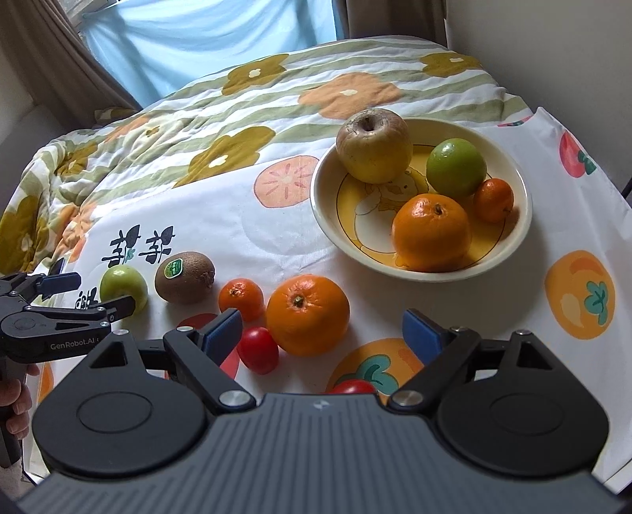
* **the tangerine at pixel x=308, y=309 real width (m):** 0.057
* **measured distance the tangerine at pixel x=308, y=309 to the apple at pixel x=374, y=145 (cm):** 14.4
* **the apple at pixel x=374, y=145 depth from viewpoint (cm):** 23.4
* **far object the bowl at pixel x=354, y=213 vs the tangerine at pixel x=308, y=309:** bowl
